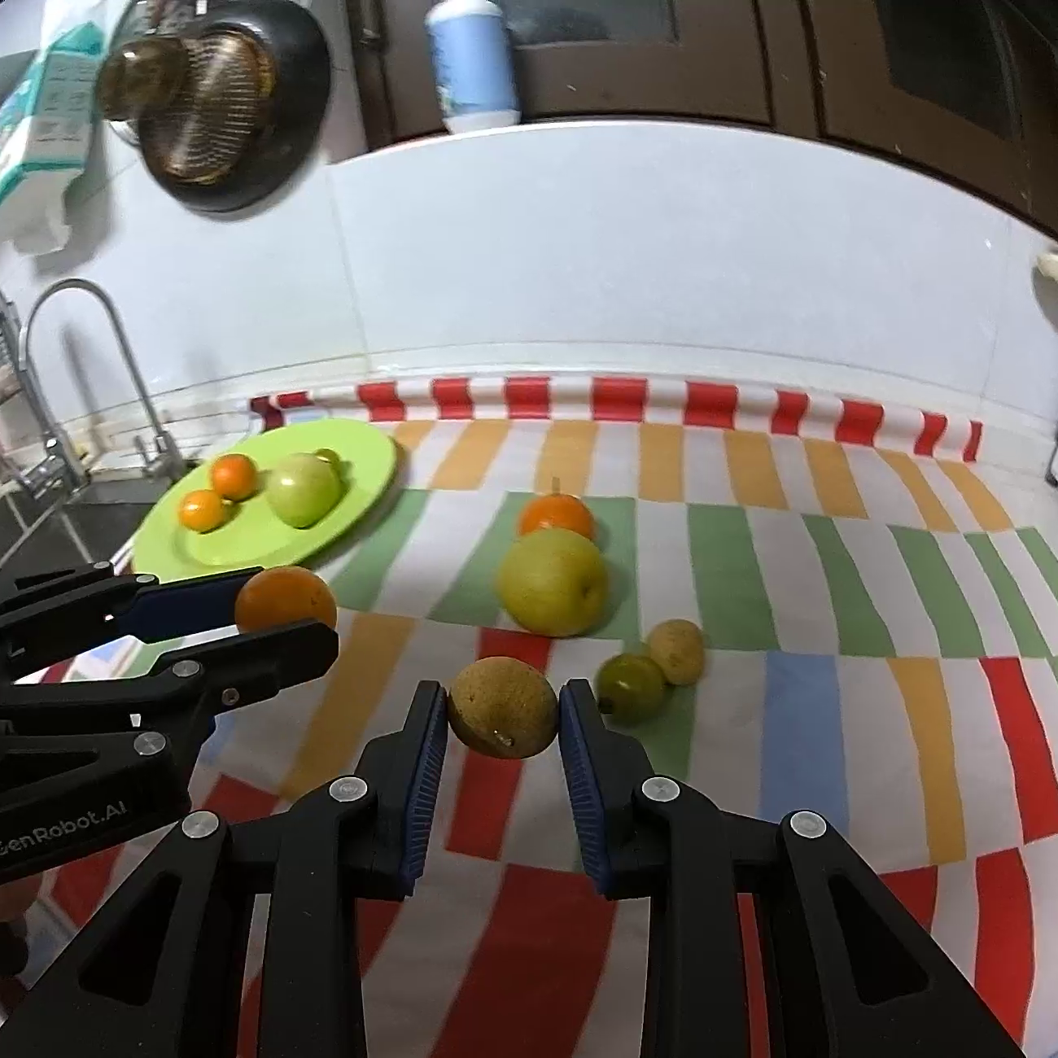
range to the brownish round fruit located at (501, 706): 10.9 centimeters
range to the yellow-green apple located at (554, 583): 20.8 centimeters
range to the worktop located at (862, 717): 17.2 centimeters
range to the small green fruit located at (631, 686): 18.4 centimeters
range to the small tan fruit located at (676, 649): 19.3 centimeters
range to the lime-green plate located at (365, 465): 35.3 centimeters
